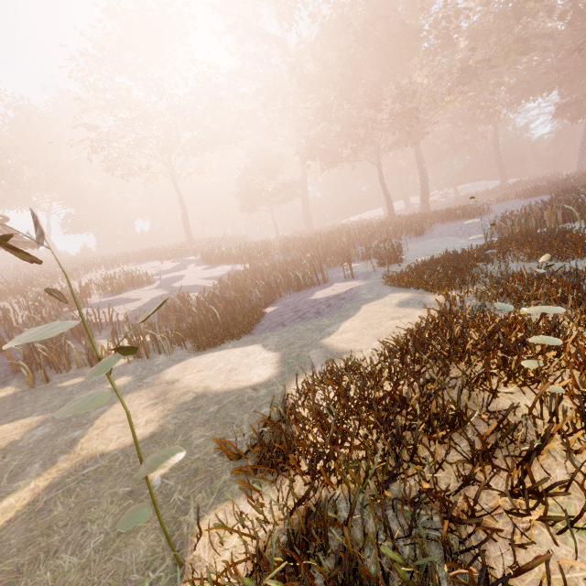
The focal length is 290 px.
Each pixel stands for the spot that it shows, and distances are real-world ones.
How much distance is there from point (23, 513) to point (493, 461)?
18.7 ft

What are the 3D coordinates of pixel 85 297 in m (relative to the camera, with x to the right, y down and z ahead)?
(-12.71, 0.25, 17.95)

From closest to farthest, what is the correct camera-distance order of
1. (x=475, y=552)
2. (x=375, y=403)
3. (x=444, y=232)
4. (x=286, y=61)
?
(x=475, y=552), (x=375, y=403), (x=444, y=232), (x=286, y=61)

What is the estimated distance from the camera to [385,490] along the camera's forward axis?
2.52 meters

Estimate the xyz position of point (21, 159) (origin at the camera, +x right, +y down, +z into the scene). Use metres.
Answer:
(-47.23, -23.17, 50.97)

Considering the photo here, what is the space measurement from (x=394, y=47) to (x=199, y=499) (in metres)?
40.4

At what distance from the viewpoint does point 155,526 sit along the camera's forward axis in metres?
3.07

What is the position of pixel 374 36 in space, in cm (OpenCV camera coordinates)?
(818, -2593, 2958)

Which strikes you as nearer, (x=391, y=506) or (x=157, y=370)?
(x=391, y=506)

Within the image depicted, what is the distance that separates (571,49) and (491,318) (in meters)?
50.0

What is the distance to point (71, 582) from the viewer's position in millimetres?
2713

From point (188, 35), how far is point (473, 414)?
43.9m

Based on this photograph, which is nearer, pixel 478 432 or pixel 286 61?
pixel 478 432

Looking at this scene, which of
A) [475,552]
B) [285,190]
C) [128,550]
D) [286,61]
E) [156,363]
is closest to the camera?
[475,552]

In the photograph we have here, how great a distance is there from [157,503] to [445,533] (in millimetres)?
3052

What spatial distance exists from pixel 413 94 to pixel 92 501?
3764 cm

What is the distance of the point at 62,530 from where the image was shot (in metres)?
3.37

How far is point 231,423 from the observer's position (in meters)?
4.60

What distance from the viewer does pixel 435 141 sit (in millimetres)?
62656

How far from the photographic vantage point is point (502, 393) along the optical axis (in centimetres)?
350

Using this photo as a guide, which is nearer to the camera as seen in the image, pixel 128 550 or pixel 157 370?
pixel 128 550

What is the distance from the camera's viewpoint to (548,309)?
8.80 feet

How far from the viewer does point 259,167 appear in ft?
148
